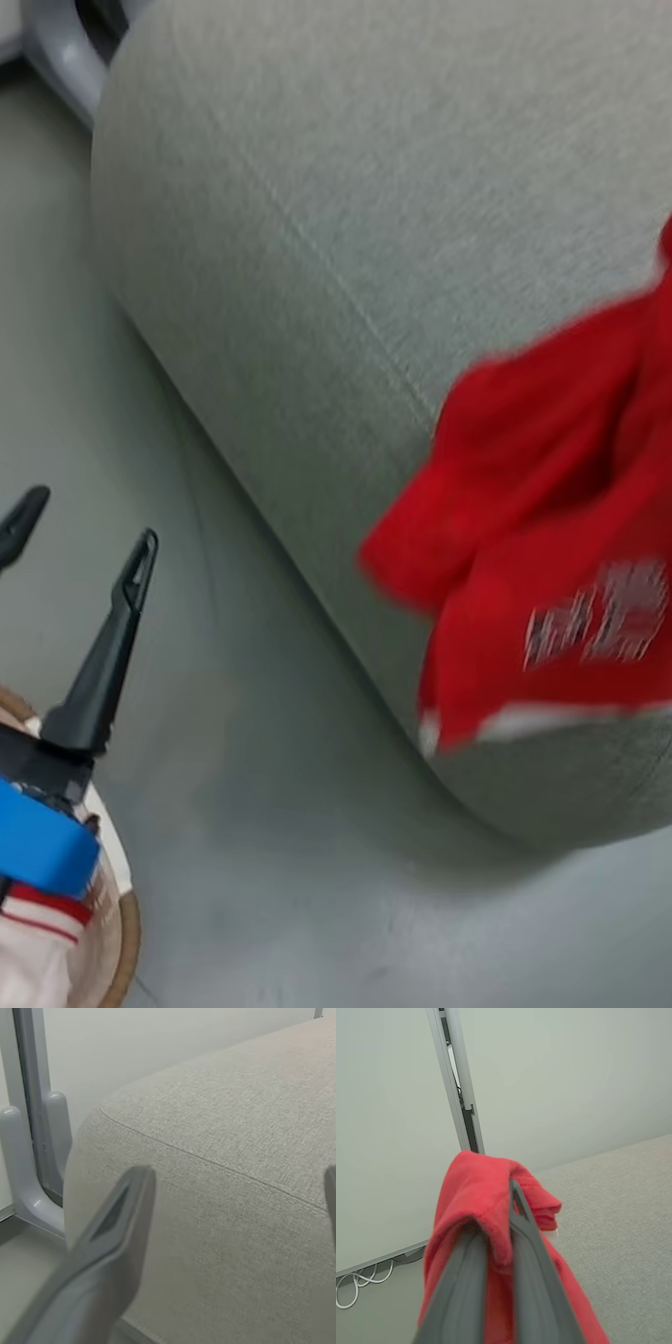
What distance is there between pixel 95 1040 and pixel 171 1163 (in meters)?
0.452

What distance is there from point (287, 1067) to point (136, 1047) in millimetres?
429

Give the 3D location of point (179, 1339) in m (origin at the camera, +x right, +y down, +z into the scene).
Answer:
(0.013, 0.164, 0.460)

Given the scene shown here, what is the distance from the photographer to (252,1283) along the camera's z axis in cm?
35.7

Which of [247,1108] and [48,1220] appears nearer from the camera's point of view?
[247,1108]

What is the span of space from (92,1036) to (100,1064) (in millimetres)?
56

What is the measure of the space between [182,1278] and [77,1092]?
1.560ft

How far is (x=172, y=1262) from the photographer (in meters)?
0.415

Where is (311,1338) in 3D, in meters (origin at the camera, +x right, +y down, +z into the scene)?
(0.110, 0.125, 0.333)

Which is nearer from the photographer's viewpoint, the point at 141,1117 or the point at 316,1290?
the point at 316,1290

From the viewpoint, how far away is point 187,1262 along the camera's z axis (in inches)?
15.80

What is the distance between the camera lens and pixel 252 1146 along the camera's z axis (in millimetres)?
374

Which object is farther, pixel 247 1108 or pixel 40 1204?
pixel 40 1204

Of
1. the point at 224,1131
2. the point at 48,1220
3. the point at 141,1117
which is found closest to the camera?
the point at 224,1131

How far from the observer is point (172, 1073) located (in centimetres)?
51.8

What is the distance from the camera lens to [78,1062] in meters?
0.770

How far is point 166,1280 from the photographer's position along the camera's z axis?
43.1 cm

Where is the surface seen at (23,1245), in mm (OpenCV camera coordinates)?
(-236, 116, 807)

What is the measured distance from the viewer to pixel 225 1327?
0.399m

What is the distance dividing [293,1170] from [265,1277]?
87 mm

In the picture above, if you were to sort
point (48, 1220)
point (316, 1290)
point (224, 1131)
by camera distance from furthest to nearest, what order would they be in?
1. point (48, 1220)
2. point (224, 1131)
3. point (316, 1290)

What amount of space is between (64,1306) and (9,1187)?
72.4 centimetres

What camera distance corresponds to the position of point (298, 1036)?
0.634 meters
